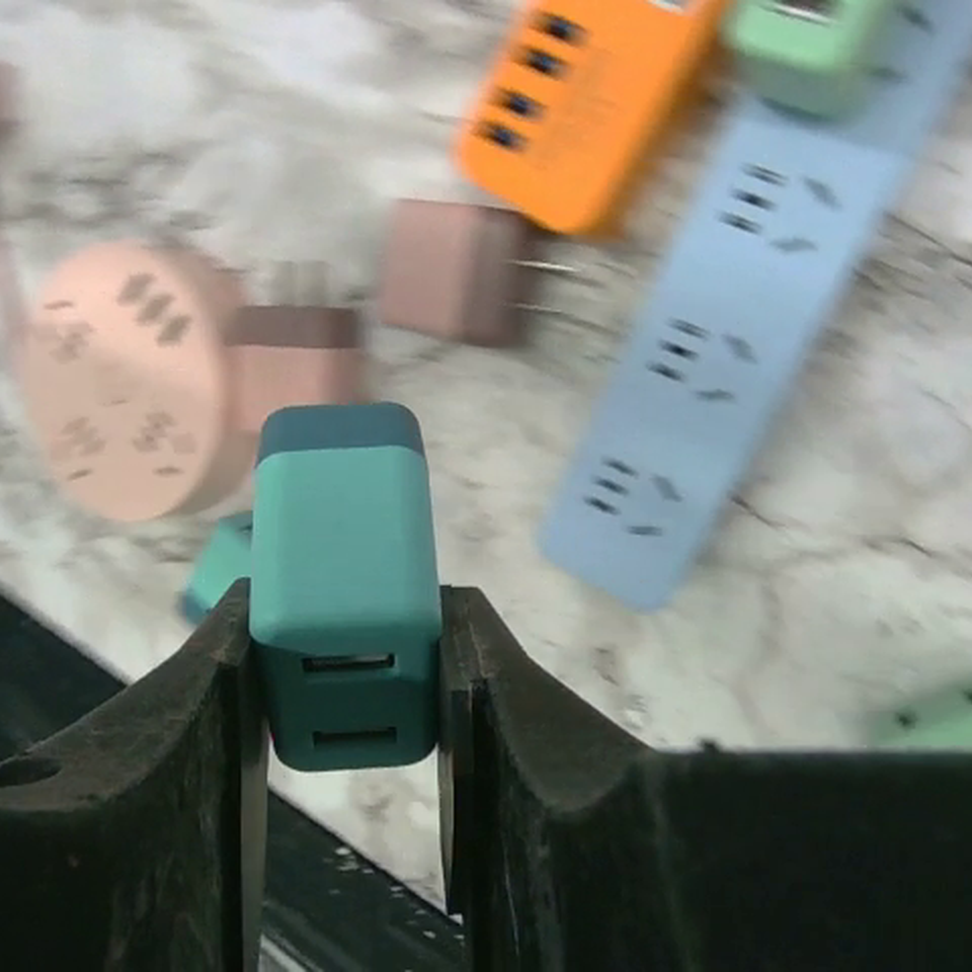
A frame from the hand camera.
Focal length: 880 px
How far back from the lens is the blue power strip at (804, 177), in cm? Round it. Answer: Approximately 22cm.
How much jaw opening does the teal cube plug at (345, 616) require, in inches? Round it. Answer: I'd put it at 1in.
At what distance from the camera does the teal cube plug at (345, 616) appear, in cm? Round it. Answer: I'd say 11cm.
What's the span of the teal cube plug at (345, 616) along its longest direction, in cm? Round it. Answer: Roughly 5cm at its longest.
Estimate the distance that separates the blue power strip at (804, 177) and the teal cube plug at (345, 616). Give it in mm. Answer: Best guess: 176mm.
